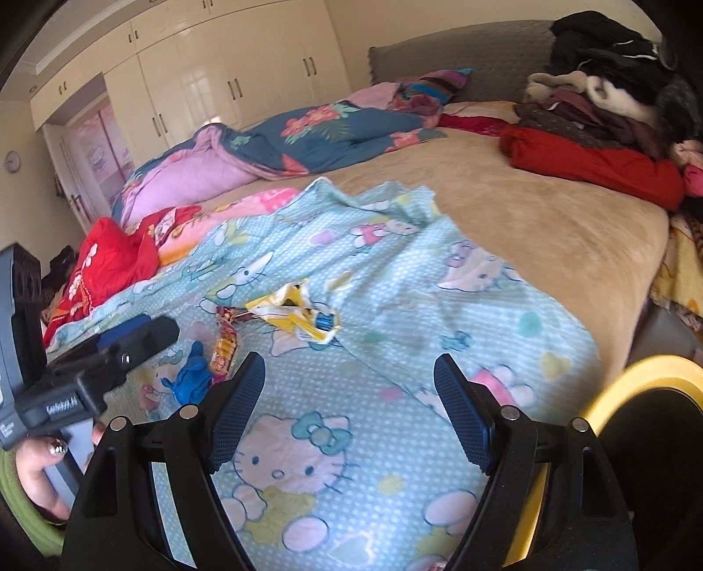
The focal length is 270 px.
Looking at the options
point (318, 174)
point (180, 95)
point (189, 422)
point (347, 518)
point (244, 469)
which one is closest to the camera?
point (189, 422)

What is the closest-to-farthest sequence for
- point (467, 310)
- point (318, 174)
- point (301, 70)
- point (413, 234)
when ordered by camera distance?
point (467, 310), point (413, 234), point (318, 174), point (301, 70)

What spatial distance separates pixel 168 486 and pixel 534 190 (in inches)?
27.01

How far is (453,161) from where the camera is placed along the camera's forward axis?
610 millimetres

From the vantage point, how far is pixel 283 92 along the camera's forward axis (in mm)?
2141

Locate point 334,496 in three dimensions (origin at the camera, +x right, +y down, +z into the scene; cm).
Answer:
(-1.0, 13.8, 14.0)

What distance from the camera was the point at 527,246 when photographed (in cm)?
29.2

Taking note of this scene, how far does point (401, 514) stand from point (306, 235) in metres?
0.350

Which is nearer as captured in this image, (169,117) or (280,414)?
(280,414)

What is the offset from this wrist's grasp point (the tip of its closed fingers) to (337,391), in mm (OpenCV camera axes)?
(-11, 47, 78)

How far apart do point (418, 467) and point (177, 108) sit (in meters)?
2.930

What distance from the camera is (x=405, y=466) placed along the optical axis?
0.488 feet

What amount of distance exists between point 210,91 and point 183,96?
0.276 m

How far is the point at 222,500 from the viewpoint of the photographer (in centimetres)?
14.2

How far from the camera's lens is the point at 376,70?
64.11 inches

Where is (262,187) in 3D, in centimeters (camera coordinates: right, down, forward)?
(-29.9, -34.6, 85.0)

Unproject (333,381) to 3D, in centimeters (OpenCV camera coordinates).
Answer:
(-1.4, 7.8, 21.6)

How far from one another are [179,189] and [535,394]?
1.268 meters

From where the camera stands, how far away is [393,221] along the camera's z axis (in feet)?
1.243

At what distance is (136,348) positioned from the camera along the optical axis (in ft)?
0.343

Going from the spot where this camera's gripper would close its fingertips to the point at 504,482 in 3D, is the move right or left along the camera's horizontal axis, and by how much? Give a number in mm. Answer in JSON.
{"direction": "right", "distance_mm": 37}

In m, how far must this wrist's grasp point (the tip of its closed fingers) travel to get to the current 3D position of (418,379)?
0.087

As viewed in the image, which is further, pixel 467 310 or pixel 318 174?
pixel 318 174

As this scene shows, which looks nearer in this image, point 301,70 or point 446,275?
point 446,275

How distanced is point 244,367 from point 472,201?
1.468 feet

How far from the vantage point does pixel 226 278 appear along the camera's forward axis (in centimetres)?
36.2

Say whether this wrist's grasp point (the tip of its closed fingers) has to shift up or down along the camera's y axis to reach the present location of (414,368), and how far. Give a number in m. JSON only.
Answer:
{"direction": "down", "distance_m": 0.026}
